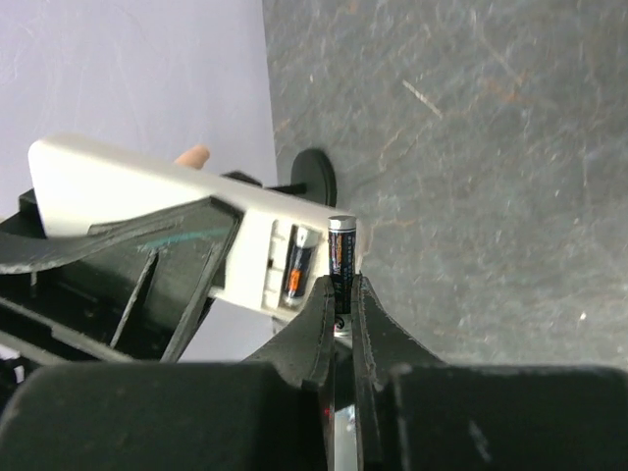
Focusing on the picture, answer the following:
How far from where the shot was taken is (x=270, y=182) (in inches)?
33.01

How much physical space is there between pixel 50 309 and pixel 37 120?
589 millimetres

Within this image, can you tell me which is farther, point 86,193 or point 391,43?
point 391,43

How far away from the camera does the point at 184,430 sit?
0.104ft

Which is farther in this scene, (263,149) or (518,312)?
(263,149)

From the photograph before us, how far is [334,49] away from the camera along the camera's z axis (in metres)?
0.55

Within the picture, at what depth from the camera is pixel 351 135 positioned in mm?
542

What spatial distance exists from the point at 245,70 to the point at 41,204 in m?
0.68

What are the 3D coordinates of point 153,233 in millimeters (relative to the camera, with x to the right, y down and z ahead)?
(-59, -1, 164)

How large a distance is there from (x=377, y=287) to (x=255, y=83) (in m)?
0.47

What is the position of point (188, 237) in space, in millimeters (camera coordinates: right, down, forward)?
(-46, 1, 161)

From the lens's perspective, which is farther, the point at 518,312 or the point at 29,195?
the point at 518,312

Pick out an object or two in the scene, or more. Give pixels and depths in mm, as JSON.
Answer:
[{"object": "tiny dark cylindrical battery", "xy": [343, 250], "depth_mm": 135}]

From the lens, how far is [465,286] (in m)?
0.41

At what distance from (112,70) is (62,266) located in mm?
613

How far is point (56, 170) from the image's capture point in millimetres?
168

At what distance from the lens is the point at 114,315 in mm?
189

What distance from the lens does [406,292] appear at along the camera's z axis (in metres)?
0.49
